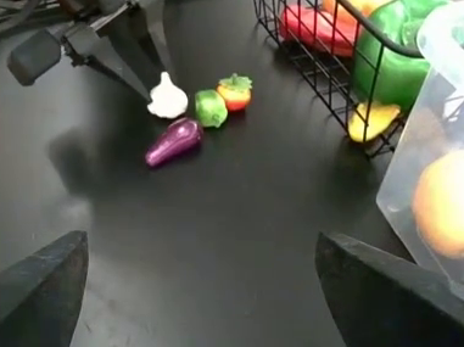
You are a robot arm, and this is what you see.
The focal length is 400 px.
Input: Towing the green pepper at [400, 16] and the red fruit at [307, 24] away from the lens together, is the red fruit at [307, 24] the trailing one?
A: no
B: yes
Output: A: no
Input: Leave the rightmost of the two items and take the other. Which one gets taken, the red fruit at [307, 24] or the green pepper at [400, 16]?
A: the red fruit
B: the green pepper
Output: A: the red fruit
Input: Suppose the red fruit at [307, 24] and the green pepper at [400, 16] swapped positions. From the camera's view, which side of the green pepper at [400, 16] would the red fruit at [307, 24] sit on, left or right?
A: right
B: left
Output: A: right
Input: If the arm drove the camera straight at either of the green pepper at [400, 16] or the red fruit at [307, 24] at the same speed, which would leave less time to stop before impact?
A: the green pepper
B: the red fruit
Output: A: the green pepper
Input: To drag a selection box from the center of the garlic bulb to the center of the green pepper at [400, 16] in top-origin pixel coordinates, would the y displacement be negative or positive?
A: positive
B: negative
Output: B: negative
